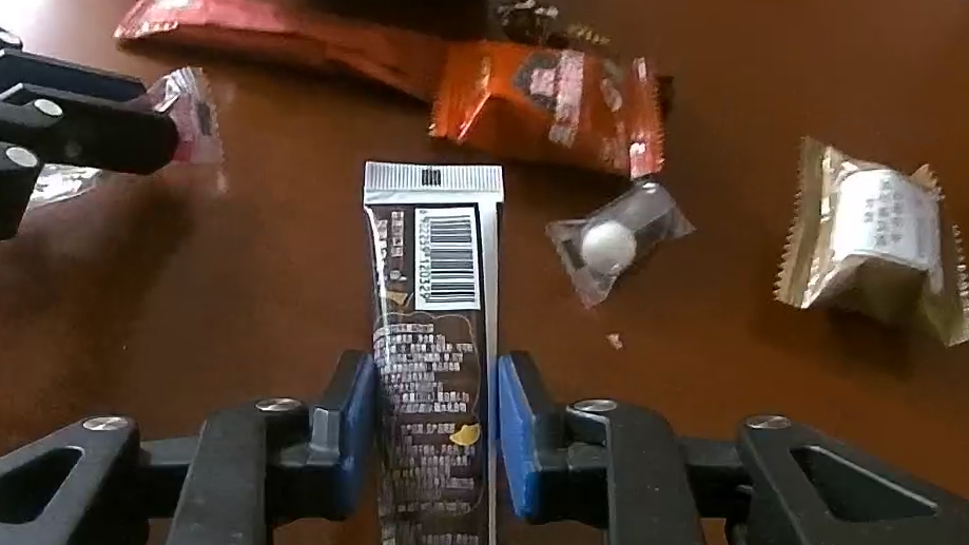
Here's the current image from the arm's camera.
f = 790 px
(1) If objects were handed over in order from the top of the image to the bottom, which of the dark brown snack bar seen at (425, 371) or the brown-and-silver snack packet seen at (871, 242) would be handed over last?
A) the brown-and-silver snack packet
B) the dark brown snack bar
Solution: B
(2) If I poke the left side of the brown-and-silver snack packet seen at (871, 242), as seen in the image, does it move closer to the white ball?
A) no
B) yes
Solution: A
(3) Viewing this photo on a small screen that starts at the top and scrolls down, which of the brown-and-silver snack packet seen at (871, 242) or the orange packet seen at (507, 100) comes into view first?
A) the orange packet
B) the brown-and-silver snack packet
Solution: A
(4) Tearing strips off a print of this image starting at its bottom, which of the dark brown snack bar or the orange packet seen at (507, 100) is torn away first?
A) the dark brown snack bar
B) the orange packet
Solution: A
(5) Looking from the camera, where would a wedge on the dark brown snack bar stop it from drifting sideways into the brown-and-silver snack packet seen at (871, 242), right or left?
A) right
B) left
Solution: A
